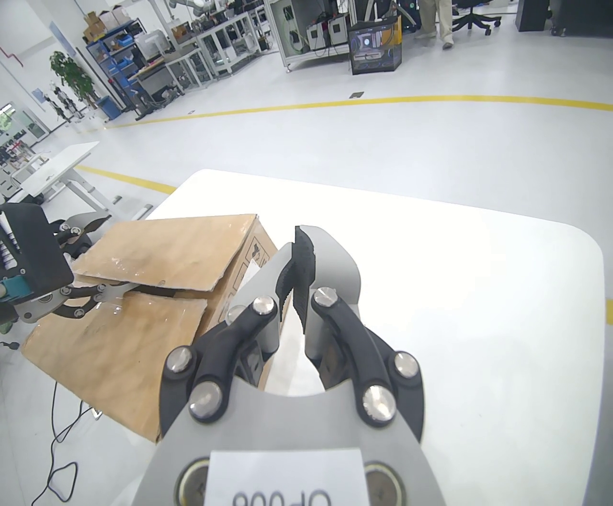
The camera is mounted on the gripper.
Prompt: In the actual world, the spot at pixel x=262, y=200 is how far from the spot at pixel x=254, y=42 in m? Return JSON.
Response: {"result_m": 5.45}

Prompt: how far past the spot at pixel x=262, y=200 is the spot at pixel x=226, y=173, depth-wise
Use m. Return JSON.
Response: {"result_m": 0.14}

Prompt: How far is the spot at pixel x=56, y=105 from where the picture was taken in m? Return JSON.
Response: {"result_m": 4.60}

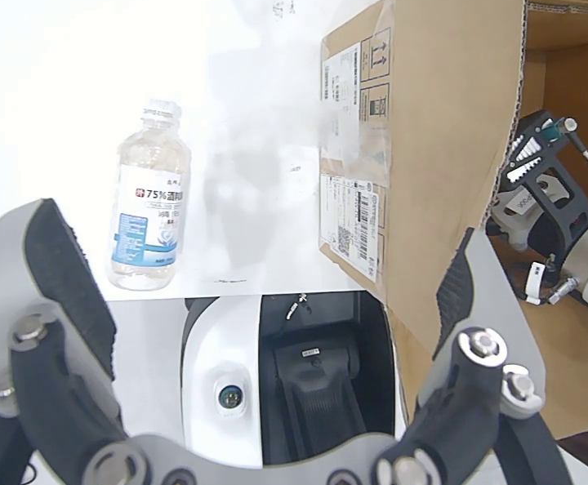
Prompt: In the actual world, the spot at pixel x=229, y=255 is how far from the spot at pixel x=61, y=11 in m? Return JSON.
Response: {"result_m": 0.29}

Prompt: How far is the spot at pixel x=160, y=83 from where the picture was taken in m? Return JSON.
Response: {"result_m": 0.37}

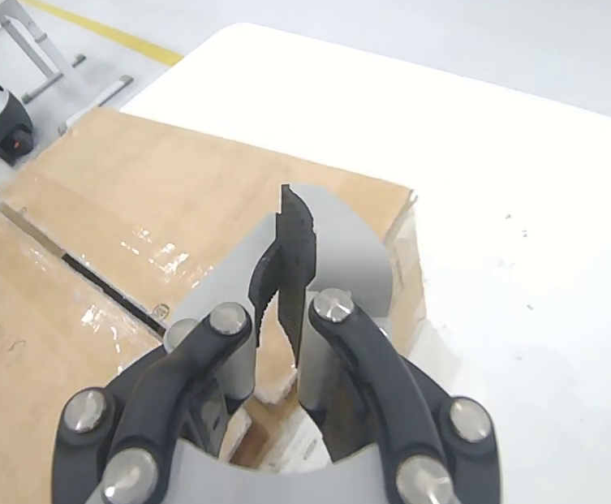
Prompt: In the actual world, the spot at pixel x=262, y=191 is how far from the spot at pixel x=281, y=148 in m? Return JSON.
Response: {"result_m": 0.27}

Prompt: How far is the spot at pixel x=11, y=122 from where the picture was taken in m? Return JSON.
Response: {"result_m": 1.76}

